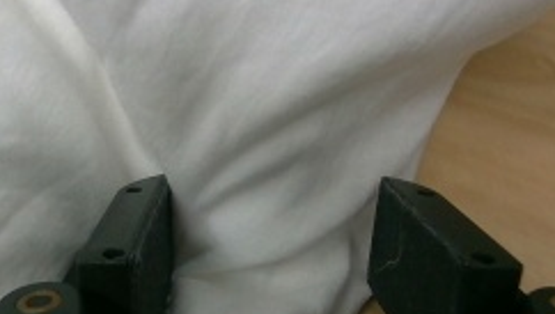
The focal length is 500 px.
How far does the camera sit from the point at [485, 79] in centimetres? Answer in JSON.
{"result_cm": 14.9}
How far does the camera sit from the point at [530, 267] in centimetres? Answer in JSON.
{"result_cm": 11.9}
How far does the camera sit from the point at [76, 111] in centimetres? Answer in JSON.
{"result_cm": 12.0}
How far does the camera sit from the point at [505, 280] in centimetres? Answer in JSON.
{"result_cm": 7.1}
